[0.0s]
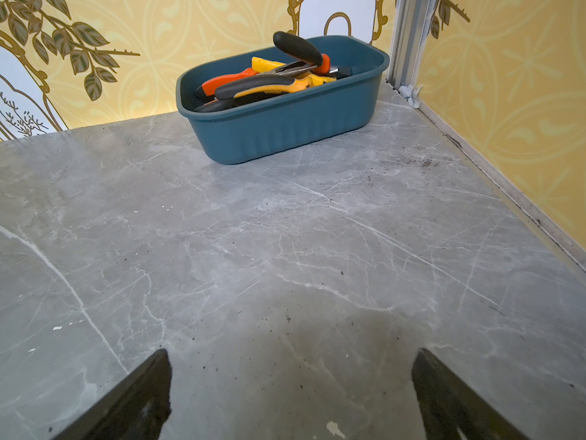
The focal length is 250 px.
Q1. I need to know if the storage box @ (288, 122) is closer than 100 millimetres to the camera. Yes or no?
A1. no

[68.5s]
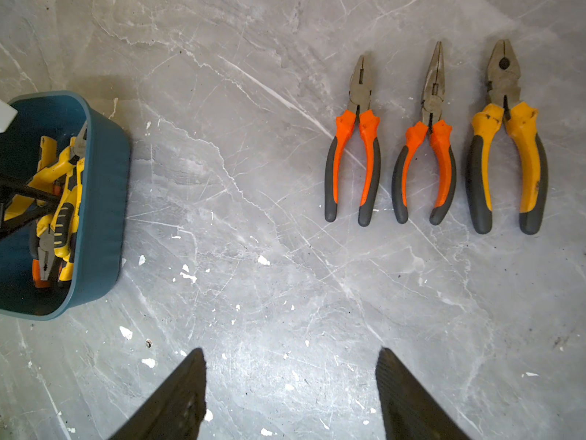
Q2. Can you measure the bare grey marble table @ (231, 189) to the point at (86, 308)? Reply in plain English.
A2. A string stretched from the bare grey marble table @ (231, 189) to the point at (86, 308) would measure 257 millimetres.

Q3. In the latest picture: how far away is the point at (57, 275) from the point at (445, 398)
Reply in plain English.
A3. The point at (57, 275) lies at a distance from the point at (445, 398) of about 463 millimetres.

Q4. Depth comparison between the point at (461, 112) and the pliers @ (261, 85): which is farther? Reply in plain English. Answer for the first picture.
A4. Of the pair the point at (461, 112) and the pliers @ (261, 85), the one farther out is the point at (461, 112).

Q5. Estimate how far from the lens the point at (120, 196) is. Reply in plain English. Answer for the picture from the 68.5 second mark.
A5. Judging by eye, the point at (120, 196) is 315 millimetres from the camera.

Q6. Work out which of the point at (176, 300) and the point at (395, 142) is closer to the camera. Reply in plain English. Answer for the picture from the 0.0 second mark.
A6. Looking at the point at (176, 300) and the point at (395, 142), the camera sits closer to the point at (176, 300).

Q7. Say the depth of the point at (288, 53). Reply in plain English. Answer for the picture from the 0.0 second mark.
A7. The range from the camera to the point at (288, 53) is 297 millimetres.

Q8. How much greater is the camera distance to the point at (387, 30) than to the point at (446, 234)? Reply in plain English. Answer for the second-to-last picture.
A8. The additional distance from the camera to the point at (387, 30), beyond the point at (446, 234), is 209 millimetres.

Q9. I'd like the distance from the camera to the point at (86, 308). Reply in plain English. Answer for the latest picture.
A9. The point at (86, 308) sits 330 millimetres from the camera.

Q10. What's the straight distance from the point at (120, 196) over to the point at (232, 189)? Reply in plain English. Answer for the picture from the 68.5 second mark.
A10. The Euclidean distance from the point at (120, 196) to the point at (232, 189) measures 152 millimetres.

